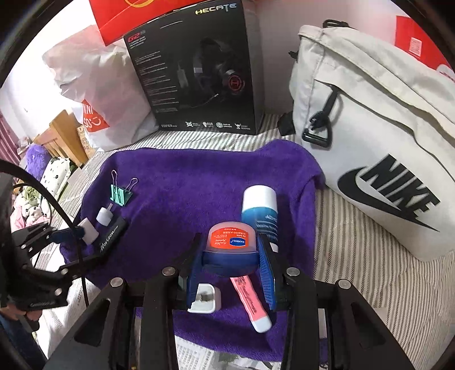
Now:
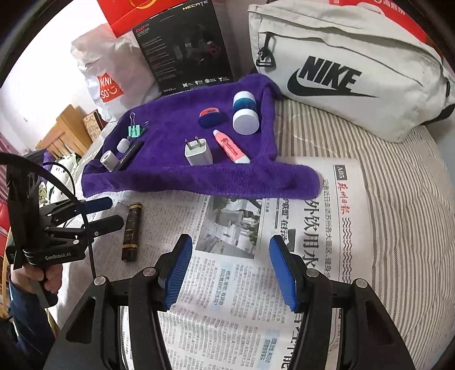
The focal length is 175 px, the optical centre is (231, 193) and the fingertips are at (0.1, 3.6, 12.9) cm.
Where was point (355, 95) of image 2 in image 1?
[418, 223]
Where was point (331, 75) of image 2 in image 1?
[404, 193]
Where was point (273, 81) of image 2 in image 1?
[321, 167]
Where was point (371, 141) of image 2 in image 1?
[408, 264]
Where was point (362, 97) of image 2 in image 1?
[424, 227]
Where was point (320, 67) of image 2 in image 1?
[396, 177]
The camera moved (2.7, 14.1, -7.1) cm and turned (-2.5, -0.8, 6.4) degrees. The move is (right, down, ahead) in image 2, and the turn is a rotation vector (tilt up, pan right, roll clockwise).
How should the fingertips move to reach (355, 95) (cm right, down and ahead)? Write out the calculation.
Match in image 1: (418, 223)
Lens distortion: too large to triangulate
Depth ≈ 16.9 cm
Right of the camera ≈ 17.4 cm
Down from the camera ≈ -13.8 cm
From the fingertips = (right, down, depth) − fingertips = (17.4, -13.8, 16.9) − (0.1, 3.6, 12.9) = (17.3, -17.4, 4.0) cm
Would closing now pinch that exact spot? no
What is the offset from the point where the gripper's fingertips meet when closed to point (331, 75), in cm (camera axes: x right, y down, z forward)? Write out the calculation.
Match in image 1: (404, 193)
Lens distortion: too large to triangulate
Depth ≈ 17.4 cm
Right of the camera ≈ 14.1 cm
Down from the camera ≈ -16.6 cm
From the fingertips = (right, down, depth) − fingertips = (14.1, -16.6, 17.4) − (0.1, 3.6, 12.9) = (14.0, -20.2, 4.5) cm
Would closing now pinch that exact spot? no
